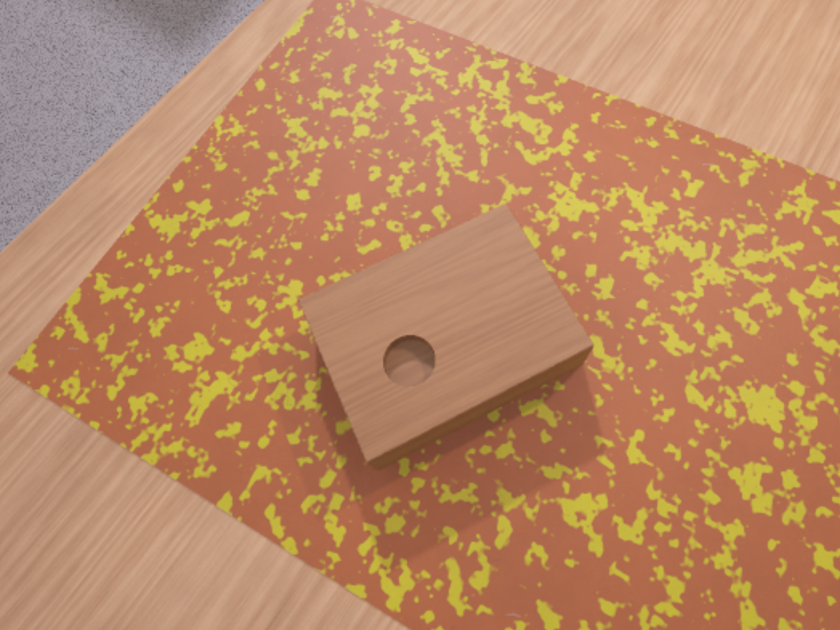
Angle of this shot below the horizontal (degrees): 70 deg
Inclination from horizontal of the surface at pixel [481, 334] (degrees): 0 deg
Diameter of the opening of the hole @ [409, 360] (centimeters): 2 centimetres
